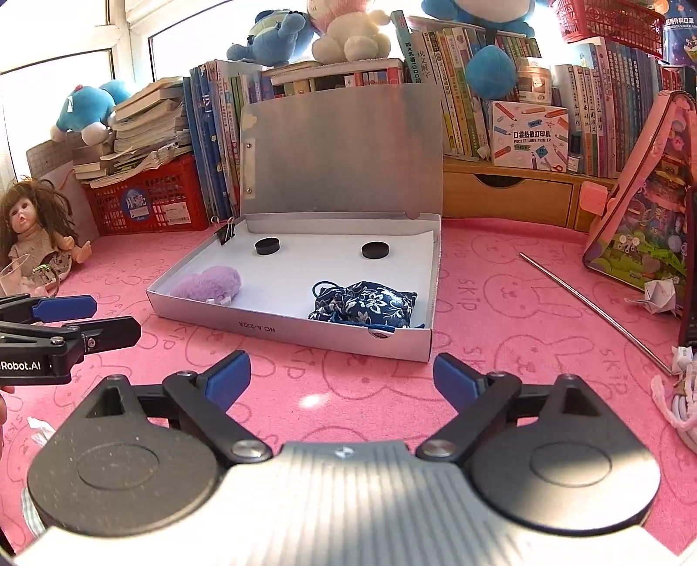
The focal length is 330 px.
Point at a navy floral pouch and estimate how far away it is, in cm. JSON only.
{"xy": [366, 305], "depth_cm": 25.6}
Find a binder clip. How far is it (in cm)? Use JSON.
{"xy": [227, 231], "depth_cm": 43.7}
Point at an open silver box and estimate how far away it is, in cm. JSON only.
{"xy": [305, 338], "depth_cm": 26.2}
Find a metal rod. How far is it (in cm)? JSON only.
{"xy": [597, 309], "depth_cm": 25.7}
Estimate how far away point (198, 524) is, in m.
0.034
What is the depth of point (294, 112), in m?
0.441
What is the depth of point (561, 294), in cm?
29.2
